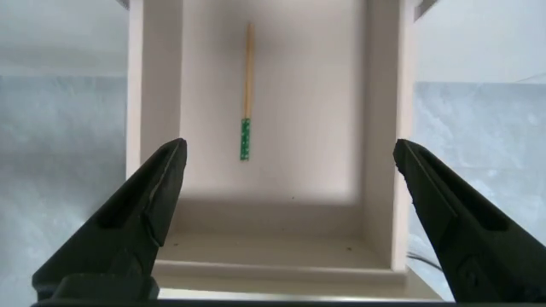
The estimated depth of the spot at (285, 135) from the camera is 49.5 cm.
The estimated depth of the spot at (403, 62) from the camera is 33.6 cm.
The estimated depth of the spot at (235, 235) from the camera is 47.4 cm.
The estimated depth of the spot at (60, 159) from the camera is 87.5 cm.
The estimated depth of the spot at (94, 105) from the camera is 86.2 cm.
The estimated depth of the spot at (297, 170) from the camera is 49.3 cm.
